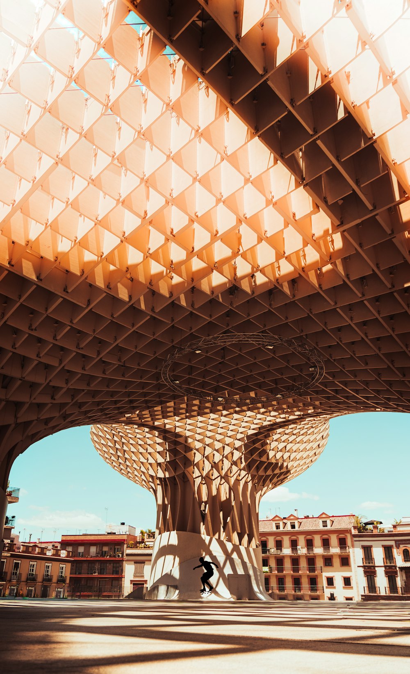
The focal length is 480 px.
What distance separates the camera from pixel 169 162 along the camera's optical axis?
58.5ft

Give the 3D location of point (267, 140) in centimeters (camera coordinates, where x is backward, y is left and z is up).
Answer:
(-1537, -198, 627)

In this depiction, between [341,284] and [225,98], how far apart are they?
1133cm

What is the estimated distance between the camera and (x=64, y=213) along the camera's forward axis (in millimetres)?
19359

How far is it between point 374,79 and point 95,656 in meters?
14.4

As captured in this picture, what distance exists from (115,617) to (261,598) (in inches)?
1707

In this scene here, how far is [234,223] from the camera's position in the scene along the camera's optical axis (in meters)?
19.1

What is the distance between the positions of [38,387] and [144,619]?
61.9ft

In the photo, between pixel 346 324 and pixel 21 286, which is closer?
pixel 21 286

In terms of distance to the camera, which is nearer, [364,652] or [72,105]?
[364,652]

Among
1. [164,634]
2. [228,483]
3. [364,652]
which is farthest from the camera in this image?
[228,483]

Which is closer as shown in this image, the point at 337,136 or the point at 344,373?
the point at 337,136

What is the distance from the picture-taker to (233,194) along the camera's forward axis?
18.0m

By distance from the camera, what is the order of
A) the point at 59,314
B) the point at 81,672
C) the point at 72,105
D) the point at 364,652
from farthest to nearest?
1. the point at 59,314
2. the point at 72,105
3. the point at 364,652
4. the point at 81,672

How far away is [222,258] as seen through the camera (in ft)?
69.3

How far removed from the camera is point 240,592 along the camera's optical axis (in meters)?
51.0

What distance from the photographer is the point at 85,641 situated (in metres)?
7.99

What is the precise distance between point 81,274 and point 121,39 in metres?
9.96

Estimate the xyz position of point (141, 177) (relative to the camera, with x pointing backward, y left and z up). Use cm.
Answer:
(-1684, 222, 557)

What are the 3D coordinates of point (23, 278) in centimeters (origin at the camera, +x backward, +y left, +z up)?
(-2216, 833, 267)

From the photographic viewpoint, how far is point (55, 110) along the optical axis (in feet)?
47.6

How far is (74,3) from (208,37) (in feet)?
11.8

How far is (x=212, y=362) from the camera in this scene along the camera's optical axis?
31906 millimetres
